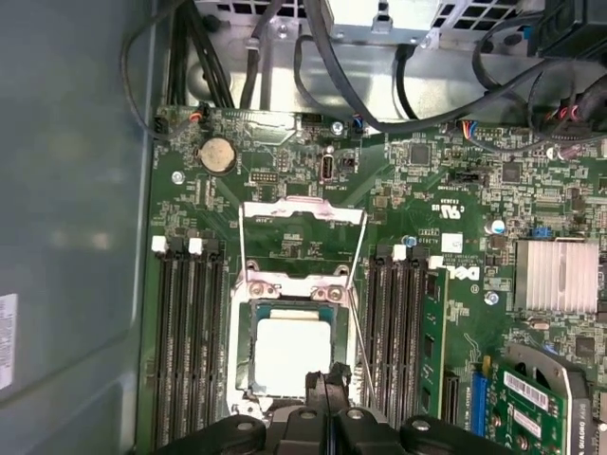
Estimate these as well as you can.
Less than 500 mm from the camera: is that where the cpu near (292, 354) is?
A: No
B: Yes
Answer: B
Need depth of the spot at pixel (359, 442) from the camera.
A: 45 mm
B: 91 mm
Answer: B
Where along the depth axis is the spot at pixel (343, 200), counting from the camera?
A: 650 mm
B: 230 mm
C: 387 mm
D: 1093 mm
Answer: B
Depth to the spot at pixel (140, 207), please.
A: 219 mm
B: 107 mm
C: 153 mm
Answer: A
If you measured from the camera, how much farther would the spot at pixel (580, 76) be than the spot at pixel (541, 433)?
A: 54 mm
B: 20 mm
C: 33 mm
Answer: A
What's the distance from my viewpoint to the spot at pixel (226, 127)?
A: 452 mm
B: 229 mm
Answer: B
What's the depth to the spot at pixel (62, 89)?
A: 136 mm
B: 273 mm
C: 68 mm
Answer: A
